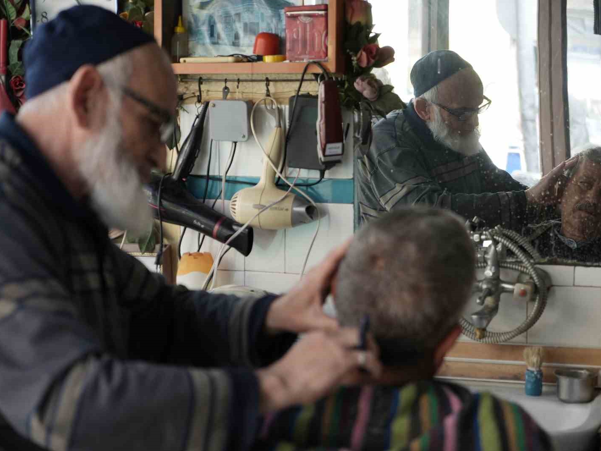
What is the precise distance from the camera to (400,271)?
1.03 meters

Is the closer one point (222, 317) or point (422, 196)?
point (222, 317)

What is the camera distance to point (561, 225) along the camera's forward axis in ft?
6.56

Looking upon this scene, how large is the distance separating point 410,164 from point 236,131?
52cm

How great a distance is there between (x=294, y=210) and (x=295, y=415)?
112 cm

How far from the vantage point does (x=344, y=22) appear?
6.99ft

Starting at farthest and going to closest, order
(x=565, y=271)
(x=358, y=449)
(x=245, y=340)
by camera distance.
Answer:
(x=565, y=271) → (x=245, y=340) → (x=358, y=449)

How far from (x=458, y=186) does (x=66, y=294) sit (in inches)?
51.2

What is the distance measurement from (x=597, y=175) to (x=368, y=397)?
1141 millimetres

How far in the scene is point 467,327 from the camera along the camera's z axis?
2.03m

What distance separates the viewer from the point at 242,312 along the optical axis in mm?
1393

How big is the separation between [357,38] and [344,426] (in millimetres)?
1298

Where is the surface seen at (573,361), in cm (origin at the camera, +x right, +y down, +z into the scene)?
(73, 36, 203)

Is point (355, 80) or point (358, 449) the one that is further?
point (355, 80)

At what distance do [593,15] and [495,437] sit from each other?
1.29 m

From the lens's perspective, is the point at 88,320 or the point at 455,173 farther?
the point at 455,173

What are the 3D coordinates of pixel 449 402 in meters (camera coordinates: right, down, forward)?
(0.21, 0.25, 1.09)

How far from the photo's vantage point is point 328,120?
2.07 m

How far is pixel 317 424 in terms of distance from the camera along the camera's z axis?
3.63 feet

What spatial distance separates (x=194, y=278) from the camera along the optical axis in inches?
89.0

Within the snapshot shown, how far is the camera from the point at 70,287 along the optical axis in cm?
116

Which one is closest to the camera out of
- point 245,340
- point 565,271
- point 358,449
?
point 358,449

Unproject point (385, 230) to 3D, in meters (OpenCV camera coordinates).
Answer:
(0.12, 0.01, 1.06)
